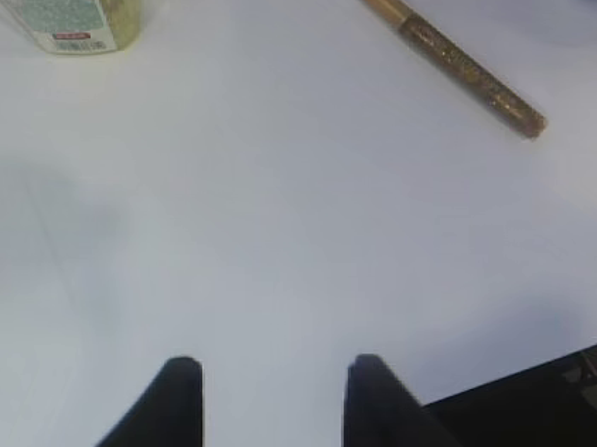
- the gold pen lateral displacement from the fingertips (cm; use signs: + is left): -7.8
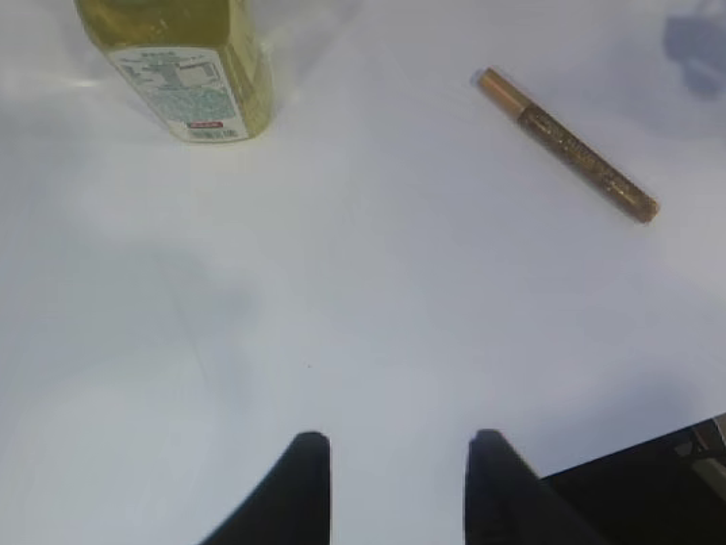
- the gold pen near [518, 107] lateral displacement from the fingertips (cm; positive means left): -7.2
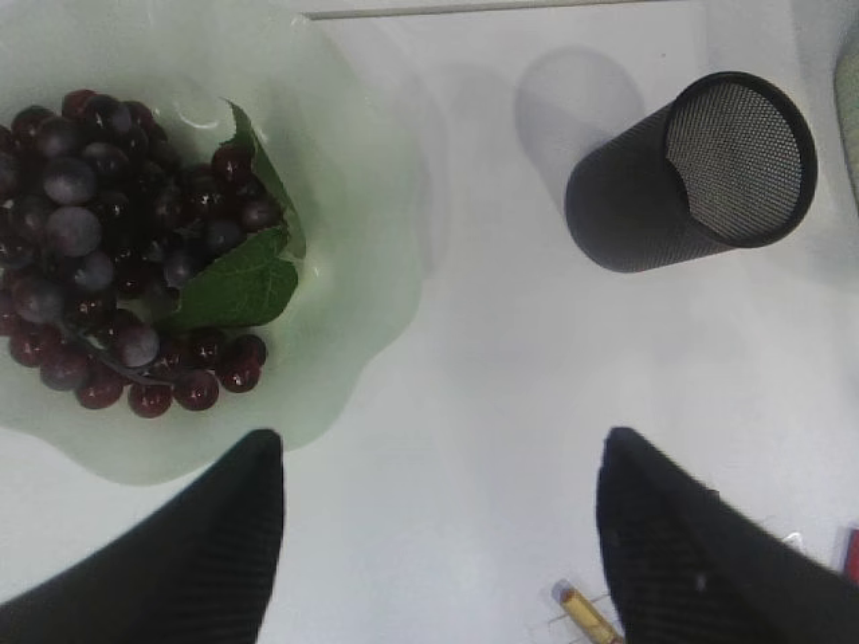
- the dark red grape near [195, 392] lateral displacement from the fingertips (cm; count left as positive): +10.7
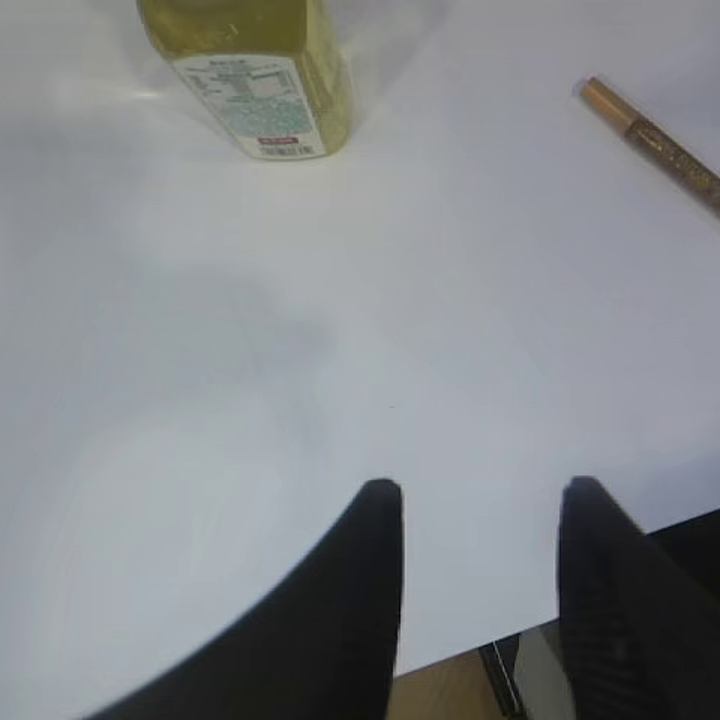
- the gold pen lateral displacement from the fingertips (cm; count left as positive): -8.3
